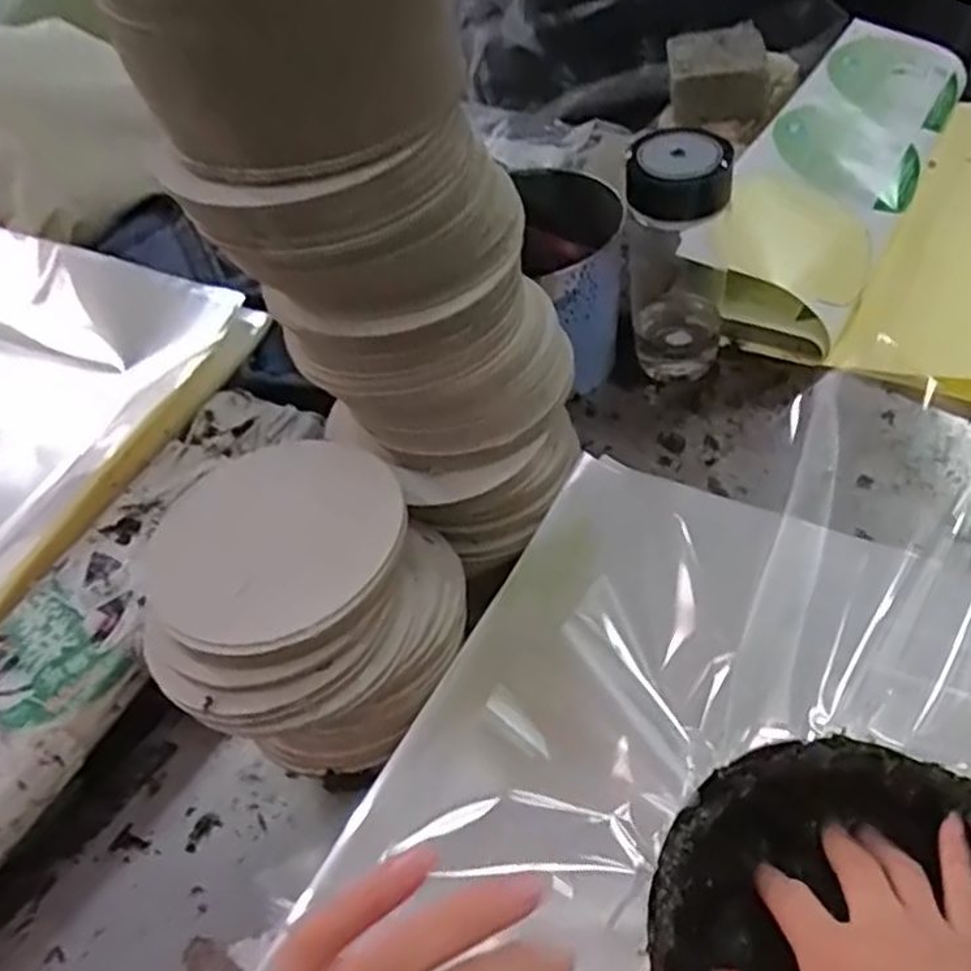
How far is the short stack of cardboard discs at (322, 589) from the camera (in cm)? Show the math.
Edges: (301, 440), (301, 775)
True size ≈ 20.4 cm
Size in the image = 775 − 440 = 335 px
Focal length ≈ 810 px
Depth = focal length × true size ÷ size in the image = 810 × 20.4 ÷ 335 = 49.3 cm
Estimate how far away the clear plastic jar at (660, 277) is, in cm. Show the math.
Edges: (679, 127), (679, 382)
True size ≈ 20.5 cm
Size in the image = 382 − 127 = 255 px
Depth = focal length × true size ÷ size in the image = 810 × 20.5 ÷ 255 = 65.1 cm
